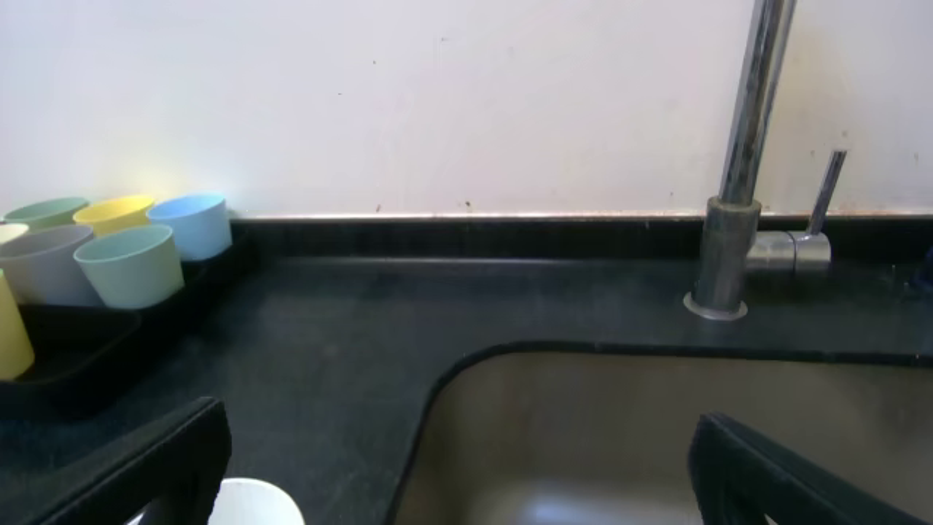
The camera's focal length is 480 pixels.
Prompt: Would the test x < width / 2 evaluate to true for the white cup near (257,502)?
Response: yes

Prompt: Pulling a string tight with the faucet near (744,161) as the anchor and the white cup near (257,502) as the far end, which way does it stretch in the image, left or right?
Response: left

Prompt: If the image gets a direction arrow showing which way the gripper must move to reach the faucet near (744,161), does it point right or left?
Response: right

Prompt: For an observer way out past the white cup near (257,502) and the faucet near (744,161), facing the camera, which would be the background object, the faucet near (744,161) or the white cup near (257,502)?
Response: the white cup

